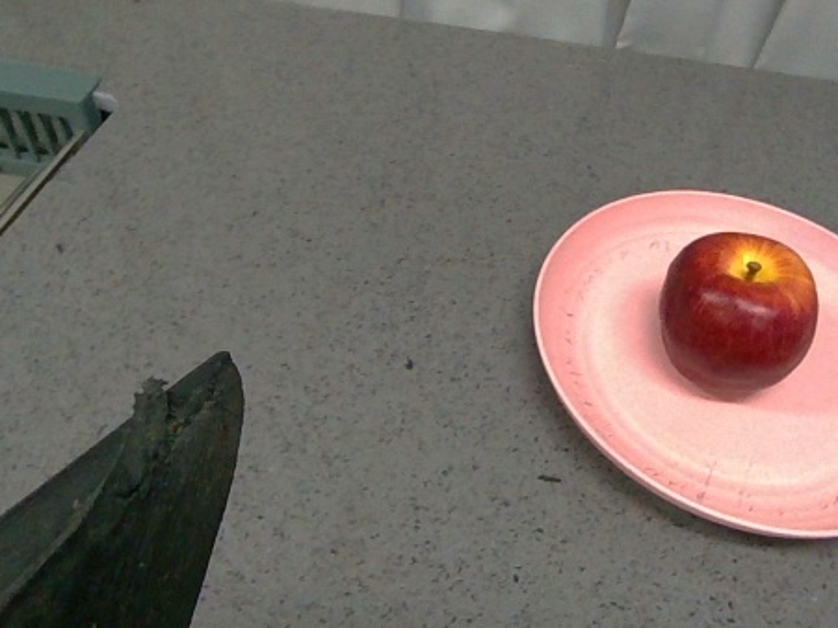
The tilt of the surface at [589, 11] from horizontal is 88°.
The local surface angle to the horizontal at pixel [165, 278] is 0°.
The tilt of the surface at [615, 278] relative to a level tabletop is 8°.
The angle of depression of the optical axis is 49°.
